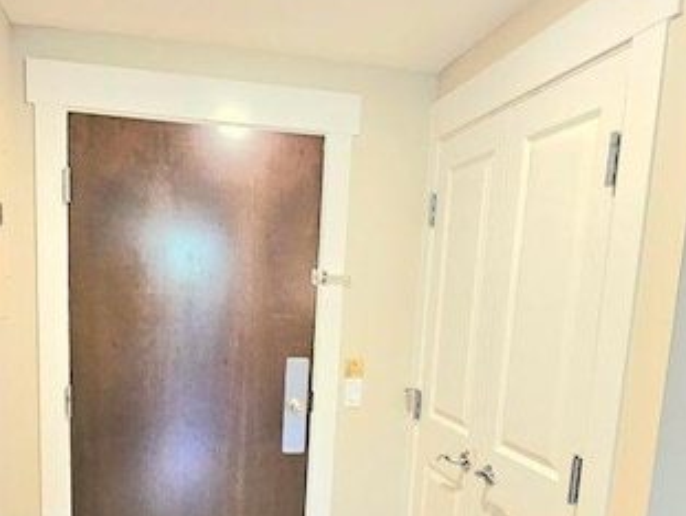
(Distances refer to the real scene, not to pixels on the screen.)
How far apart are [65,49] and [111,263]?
0.71m

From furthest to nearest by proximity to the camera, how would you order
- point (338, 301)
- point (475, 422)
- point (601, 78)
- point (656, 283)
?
point (338, 301) → point (475, 422) → point (601, 78) → point (656, 283)

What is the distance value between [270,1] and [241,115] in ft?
1.44

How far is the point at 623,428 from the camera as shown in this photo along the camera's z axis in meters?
1.42

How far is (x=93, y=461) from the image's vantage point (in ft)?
7.00

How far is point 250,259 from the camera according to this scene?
230 centimetres

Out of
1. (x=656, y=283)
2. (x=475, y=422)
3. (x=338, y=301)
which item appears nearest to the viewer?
(x=656, y=283)

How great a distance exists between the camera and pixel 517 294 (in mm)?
1881

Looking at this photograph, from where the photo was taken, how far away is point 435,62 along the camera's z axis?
8.05 ft

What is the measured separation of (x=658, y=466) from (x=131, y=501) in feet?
5.67

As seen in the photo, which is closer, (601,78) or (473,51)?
(601,78)

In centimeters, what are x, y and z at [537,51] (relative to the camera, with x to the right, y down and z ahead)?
(51, -54, 189)

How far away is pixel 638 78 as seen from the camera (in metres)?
1.51

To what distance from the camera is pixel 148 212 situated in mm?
2206

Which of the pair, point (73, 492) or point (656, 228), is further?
point (73, 492)

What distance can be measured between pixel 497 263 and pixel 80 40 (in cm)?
154

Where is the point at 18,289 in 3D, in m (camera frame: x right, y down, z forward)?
(-1.11, 0.11, 2.06)

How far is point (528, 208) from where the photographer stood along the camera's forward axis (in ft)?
6.15

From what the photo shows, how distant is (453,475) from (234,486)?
2.66 feet

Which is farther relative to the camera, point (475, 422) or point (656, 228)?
point (475, 422)

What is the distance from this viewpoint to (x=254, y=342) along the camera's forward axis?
2.30 meters

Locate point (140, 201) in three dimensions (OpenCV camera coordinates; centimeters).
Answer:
(-72, -18, 220)

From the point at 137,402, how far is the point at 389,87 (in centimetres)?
149
